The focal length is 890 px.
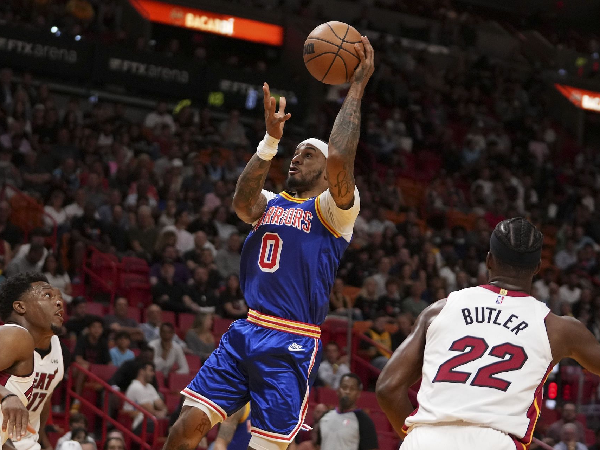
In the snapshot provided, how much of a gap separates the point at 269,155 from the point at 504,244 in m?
2.03

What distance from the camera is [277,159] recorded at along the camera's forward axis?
18.5 meters

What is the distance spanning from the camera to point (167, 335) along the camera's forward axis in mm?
10835

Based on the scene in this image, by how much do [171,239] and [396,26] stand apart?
44.5 feet

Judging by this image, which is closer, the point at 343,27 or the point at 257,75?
the point at 343,27

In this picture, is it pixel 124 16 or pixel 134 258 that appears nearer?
pixel 134 258

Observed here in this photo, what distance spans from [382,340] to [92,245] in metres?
4.32

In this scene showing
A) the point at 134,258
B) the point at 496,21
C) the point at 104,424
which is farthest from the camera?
the point at 496,21

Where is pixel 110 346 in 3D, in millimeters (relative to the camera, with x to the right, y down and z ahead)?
(-2276, 1452, 10691)

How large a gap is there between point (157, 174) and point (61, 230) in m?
2.49

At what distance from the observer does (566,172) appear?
71.2 ft

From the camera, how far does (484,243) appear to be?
1660 centimetres

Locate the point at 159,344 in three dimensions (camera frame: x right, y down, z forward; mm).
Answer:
(-1727, 1458, 10928)

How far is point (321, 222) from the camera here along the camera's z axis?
5.27 meters

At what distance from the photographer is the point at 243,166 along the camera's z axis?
16.3 meters

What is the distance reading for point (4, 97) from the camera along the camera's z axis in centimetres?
1543

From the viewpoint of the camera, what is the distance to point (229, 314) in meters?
12.3

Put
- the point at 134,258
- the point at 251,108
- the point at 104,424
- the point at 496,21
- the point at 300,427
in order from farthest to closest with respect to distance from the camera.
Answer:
the point at 496,21
the point at 251,108
the point at 134,258
the point at 104,424
the point at 300,427

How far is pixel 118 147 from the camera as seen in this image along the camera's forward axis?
14836mm

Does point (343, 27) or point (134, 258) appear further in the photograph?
point (134, 258)

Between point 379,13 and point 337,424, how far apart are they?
56.1 feet

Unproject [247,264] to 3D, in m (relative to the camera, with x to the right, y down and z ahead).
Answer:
(-0.31, 0.23, 5.31)

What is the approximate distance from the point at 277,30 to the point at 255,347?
17.7 meters
